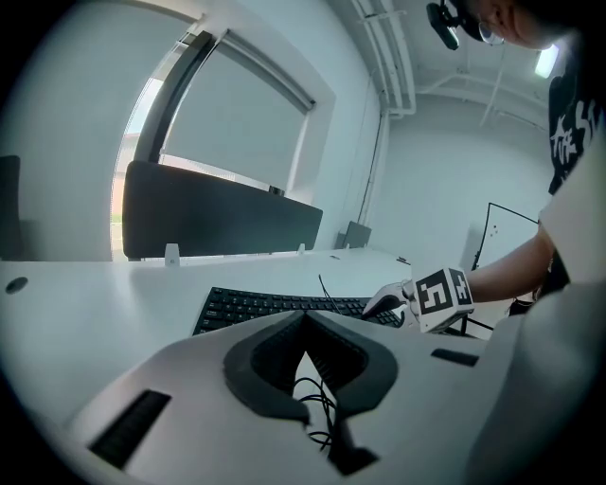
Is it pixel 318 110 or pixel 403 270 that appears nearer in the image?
pixel 318 110

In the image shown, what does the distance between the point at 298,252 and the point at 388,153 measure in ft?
6.605

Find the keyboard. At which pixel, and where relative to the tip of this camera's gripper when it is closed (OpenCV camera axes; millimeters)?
(276,306), offset (-62, 72, 149)

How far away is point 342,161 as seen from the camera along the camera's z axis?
0.942 metres

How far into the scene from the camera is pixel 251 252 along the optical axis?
19.75 inches

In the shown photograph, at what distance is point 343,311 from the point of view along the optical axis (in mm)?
301

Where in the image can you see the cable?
(317,399)

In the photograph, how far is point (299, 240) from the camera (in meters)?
0.697

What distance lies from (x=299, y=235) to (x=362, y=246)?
119.6cm

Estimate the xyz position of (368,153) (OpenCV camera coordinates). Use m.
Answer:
(0.728, -0.988, 1.374)

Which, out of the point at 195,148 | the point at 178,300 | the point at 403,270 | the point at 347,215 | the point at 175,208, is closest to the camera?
the point at 178,300

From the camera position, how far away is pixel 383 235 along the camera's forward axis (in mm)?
1800

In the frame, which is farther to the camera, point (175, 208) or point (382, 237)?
point (382, 237)

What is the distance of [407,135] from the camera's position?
1.481 metres

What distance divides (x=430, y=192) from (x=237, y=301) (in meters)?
2.258

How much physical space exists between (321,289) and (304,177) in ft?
2.207

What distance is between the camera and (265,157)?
2.284ft

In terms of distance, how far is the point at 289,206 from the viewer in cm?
56.5

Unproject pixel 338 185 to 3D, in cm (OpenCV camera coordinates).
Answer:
(25.6, -42.1, 100.1)
